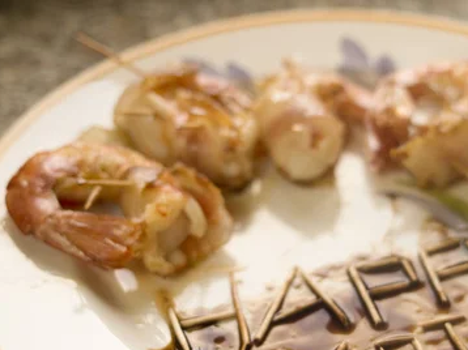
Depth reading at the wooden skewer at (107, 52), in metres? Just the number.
0.403
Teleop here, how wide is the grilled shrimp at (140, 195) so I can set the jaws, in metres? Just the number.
0.038
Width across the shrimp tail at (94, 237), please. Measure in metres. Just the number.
0.015
